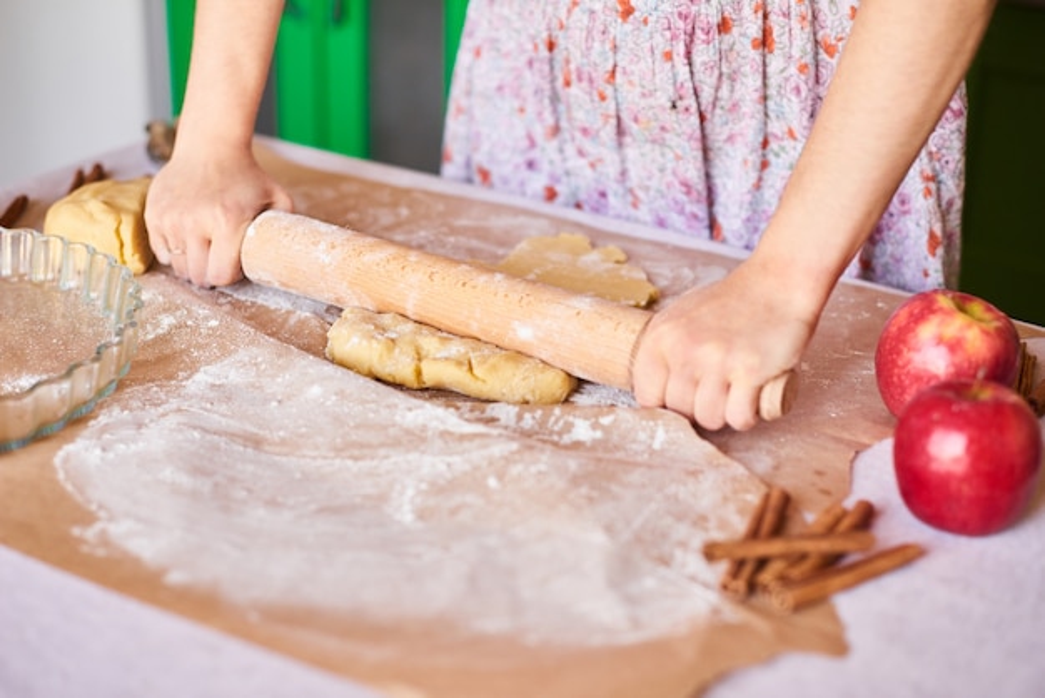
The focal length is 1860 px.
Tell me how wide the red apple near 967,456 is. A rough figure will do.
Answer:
About 3 in.
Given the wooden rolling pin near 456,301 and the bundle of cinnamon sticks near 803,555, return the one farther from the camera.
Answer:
The wooden rolling pin.
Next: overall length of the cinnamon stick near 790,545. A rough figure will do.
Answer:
About 3 in.
